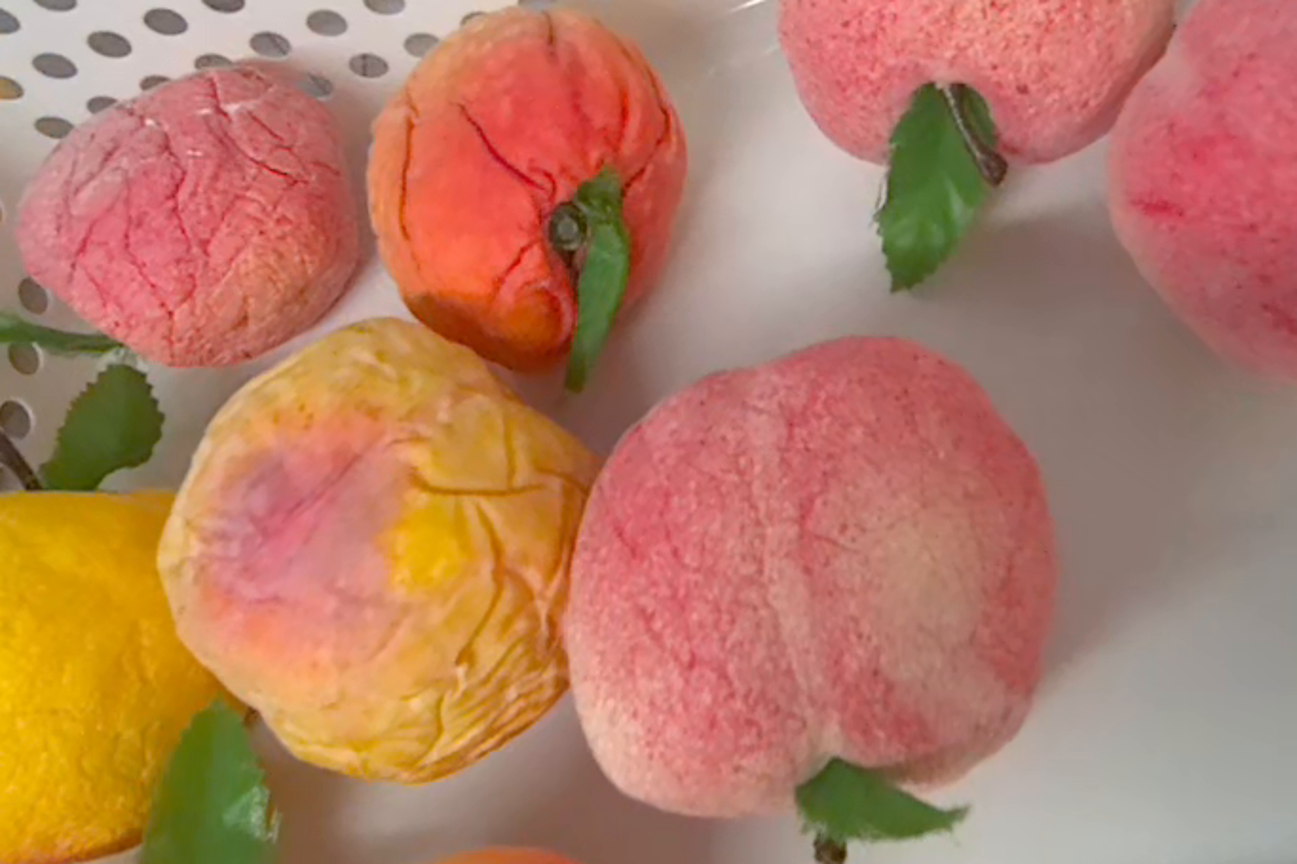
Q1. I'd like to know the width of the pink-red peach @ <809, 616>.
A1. Around 7.1 centimetres

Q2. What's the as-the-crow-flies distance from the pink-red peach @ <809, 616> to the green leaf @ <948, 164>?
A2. Around 8.1 centimetres

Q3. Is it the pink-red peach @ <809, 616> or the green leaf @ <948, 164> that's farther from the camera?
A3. The green leaf

